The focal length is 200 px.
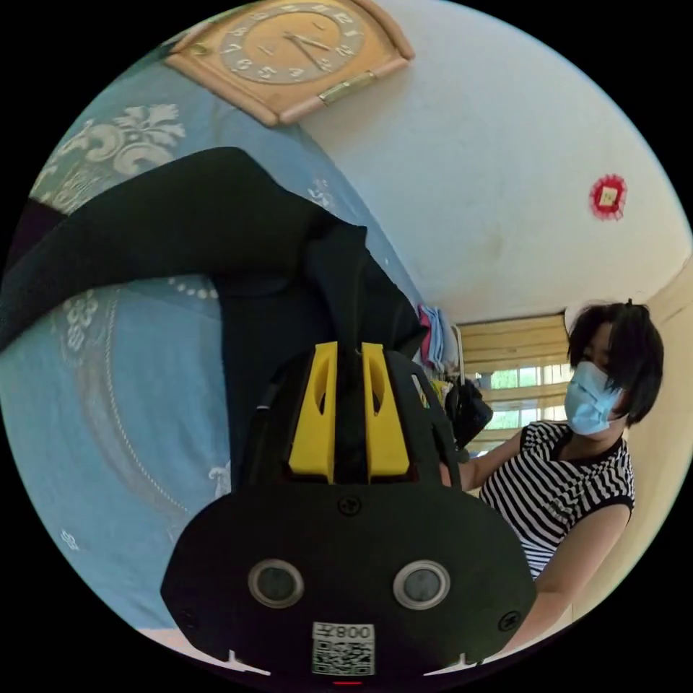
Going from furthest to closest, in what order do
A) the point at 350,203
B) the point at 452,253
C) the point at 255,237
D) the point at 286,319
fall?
the point at 452,253 → the point at 350,203 → the point at 286,319 → the point at 255,237

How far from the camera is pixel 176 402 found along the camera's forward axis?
0.557 feet

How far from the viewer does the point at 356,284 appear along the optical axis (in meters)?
0.400

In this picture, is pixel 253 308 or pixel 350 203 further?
pixel 350 203

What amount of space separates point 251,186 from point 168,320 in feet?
0.589

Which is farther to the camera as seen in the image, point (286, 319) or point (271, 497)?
point (286, 319)

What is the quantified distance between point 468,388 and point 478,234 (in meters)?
1.105

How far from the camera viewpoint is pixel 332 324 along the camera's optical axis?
13.79 inches

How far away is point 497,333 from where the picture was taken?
177.2 centimetres

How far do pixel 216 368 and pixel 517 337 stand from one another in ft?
7.760

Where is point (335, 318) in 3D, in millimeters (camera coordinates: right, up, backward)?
(-23, 54, -336)

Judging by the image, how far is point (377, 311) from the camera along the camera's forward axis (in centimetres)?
48.0

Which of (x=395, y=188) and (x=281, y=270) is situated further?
(x=395, y=188)

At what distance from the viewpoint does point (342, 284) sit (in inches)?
14.15

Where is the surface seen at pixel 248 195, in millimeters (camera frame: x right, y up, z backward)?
(-115, 178, -173)

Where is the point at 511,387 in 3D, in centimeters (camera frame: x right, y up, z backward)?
(163.8, -36.3, -163.6)

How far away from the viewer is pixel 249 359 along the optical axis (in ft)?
0.833

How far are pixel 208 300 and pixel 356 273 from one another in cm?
28.0

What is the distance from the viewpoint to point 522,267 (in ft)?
3.066

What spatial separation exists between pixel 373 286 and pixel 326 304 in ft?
0.638

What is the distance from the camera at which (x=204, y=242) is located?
15.1 centimetres

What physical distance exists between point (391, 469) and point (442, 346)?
4.164ft

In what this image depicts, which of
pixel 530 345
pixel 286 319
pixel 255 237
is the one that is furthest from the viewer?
pixel 530 345
